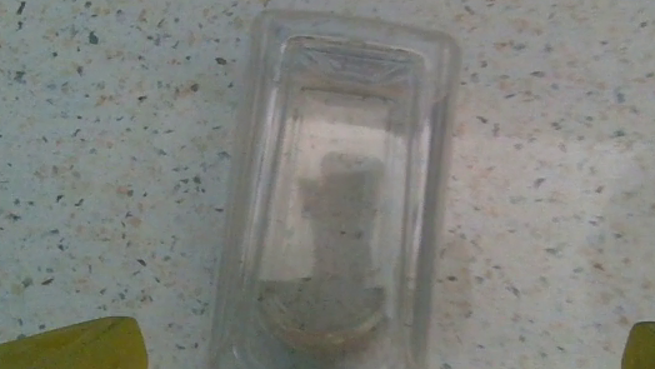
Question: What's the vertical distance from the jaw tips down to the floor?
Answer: 7.9 centimetres.

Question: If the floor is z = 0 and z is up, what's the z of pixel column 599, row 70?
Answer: 0.0 centimetres.

